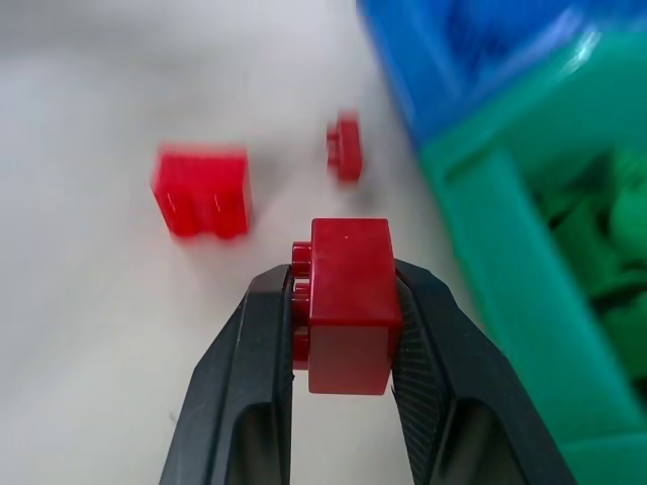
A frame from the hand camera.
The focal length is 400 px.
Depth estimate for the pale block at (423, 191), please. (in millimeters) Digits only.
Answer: pale block not visible
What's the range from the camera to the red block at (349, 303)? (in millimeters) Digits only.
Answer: 78
